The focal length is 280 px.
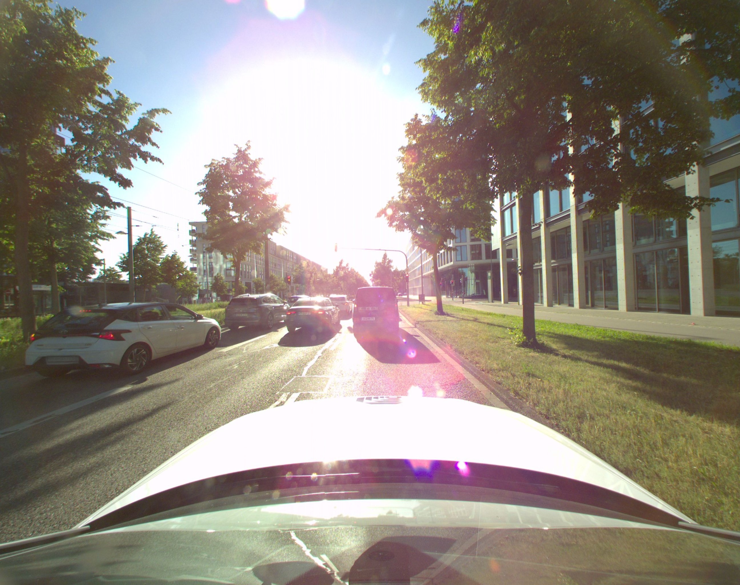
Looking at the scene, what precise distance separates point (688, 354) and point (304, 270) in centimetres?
7230

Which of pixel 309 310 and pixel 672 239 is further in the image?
pixel 672 239

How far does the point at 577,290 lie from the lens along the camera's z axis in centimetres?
2004

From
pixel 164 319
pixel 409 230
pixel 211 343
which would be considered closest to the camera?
pixel 164 319

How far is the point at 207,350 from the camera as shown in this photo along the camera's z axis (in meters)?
7.87

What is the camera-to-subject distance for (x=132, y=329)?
18.3ft

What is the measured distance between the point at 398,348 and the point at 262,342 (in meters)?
4.60

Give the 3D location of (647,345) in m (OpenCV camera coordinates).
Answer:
(6.55, 1.29, 6.64)

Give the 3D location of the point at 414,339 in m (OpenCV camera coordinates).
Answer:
(1.28, 1.56, 9.05)

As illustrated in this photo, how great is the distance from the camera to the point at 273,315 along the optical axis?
12.8 meters

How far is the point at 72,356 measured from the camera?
5.01 metres

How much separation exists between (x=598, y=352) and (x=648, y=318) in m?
9.74

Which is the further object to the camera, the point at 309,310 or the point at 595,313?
the point at 595,313

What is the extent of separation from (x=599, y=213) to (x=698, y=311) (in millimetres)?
11238

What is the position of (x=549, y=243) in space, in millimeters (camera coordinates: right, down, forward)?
(14818, -3994, 23600)

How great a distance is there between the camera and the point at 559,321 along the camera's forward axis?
13297mm

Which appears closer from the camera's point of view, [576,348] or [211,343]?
[576,348]

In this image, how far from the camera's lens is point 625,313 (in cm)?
1495

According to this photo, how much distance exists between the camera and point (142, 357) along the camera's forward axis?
18.9 feet

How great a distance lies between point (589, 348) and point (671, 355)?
1.32 metres

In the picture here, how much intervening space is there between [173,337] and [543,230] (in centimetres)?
2662

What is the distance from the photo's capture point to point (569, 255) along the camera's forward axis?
23.8 metres

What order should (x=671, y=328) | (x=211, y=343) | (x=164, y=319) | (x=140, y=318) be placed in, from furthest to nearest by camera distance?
1. (x=671, y=328)
2. (x=211, y=343)
3. (x=164, y=319)
4. (x=140, y=318)
